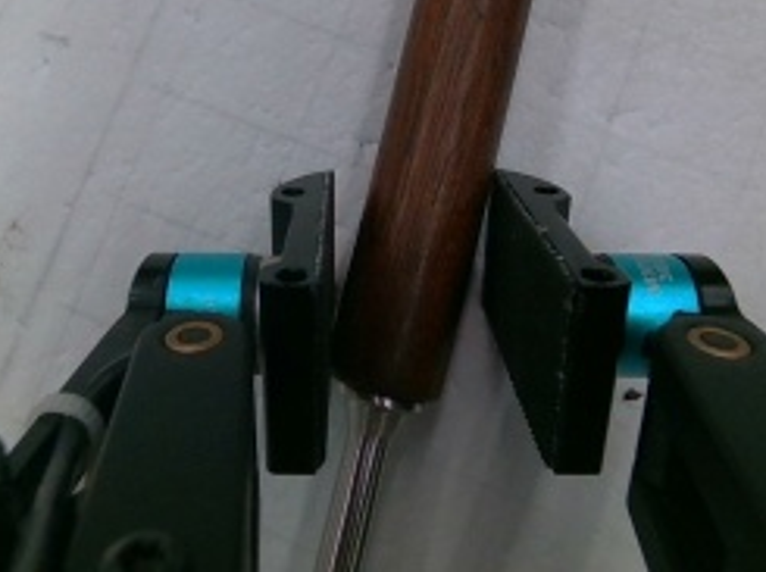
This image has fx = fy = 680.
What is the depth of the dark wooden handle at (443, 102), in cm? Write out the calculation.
Real size ≈ 1.5 cm
Opposite edges: (396, 91), (505, 118)
Apparent size = √((505 − 396)² + (118 − 91)²) = 112 px
Depth = focal length × real size / apparent size = 680 × 1.5 / 112 = 9.1 cm
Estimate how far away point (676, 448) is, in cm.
6.3
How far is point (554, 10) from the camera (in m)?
0.114
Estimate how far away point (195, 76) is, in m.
0.116
